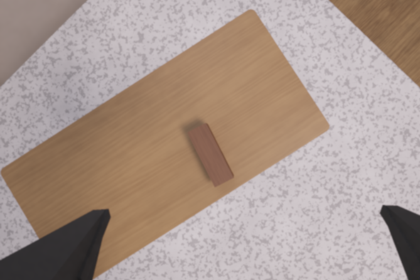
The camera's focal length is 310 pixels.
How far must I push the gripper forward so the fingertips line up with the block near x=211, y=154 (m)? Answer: 0.255
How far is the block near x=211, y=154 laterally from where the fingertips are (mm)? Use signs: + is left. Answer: +21
